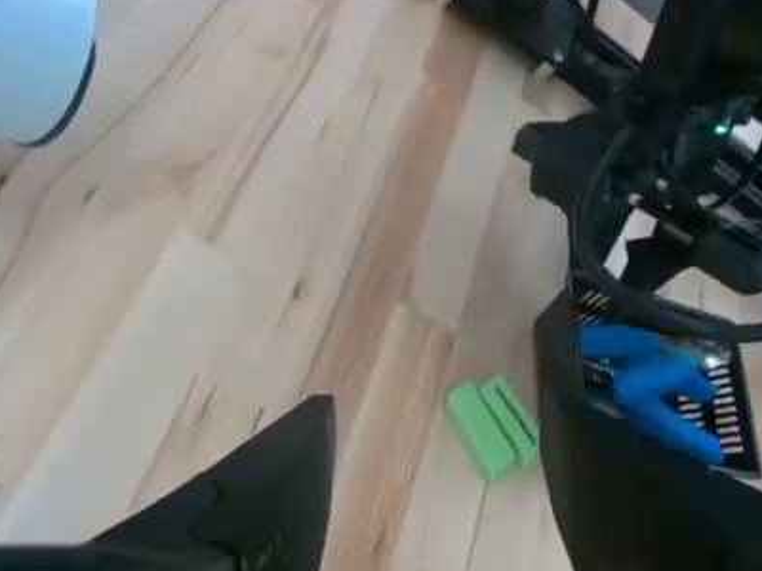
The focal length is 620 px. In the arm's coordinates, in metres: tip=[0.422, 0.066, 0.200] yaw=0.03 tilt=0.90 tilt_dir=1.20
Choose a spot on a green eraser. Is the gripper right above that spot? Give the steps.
Green eraser: at (471, 417)
Spot straight below the gripper: (207, 537)
Error right in the picture ≈ 0.142 m
Error up in the picture ≈ 0.074 m
Picture right, in the arm's axes = (cos(yaw), sin(yaw)) = (cos(0.03), sin(0.03)) = (1.000, 0.030)
Picture up, in the arm's axes = (-sin(yaw), cos(yaw)) = (-0.030, 1.000)
Move = error right * picture right + error up * picture up = 0.142 * (1.000, 0.030) + 0.074 * (-0.030, 1.000) = (0.140, 0.078) m
New position = tip + move = (0.422, 0.066) + (0.140, 0.078) = (0.562, 0.144) m
Length of the move = sqrt(0.140^2 + 0.078^2) = 0.160 m
Lined up (within 0.02 m)? 0.160 >= 0.02, so no
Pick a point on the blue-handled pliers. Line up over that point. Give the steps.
Blue-handled pliers: at (658, 370)
Spot straight below the gripper: (207, 537)
Error right in the picture ≈ 0.252 m
Error up in the picture ≈ 0.105 m
Picture right, in the arm's axes = (cos(yaw), sin(yaw)) = (cos(0.03), sin(0.03)) = (1.000, 0.030)
Picture up, in the arm's axes = (-sin(yaw), cos(yaw)) = (-0.030, 1.000)
Move = error right * picture right + error up * picture up = 0.252 * (1.000, 0.030) + 0.105 * (-0.030, 1.000) = (0.249, 0.113) m
New position = tip + move = (0.422, 0.066) + (0.249, 0.113) = (0.671, 0.179) m
Length of the move = sqrt(0.249^2 + 0.113^2) = 0.273 m
Lined up to begin with (within 0.02 m)? 0.273 >= 0.02, so no
